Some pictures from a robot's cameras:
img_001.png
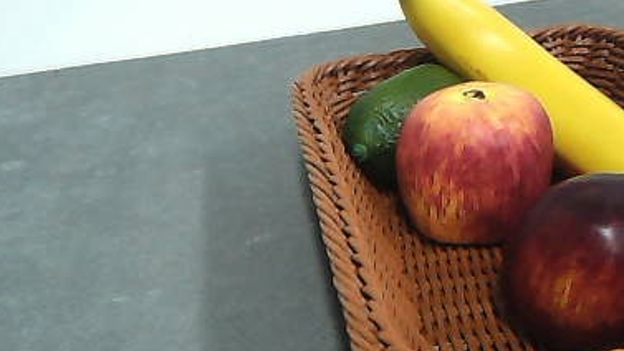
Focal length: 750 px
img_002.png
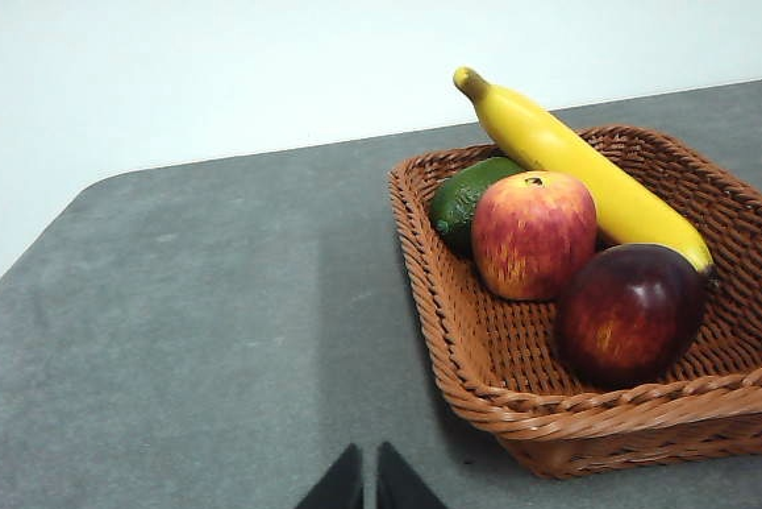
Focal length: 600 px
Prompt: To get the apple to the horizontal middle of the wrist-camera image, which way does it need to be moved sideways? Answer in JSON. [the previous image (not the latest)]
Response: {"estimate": "left"}

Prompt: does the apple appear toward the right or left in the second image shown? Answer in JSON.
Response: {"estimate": "right"}

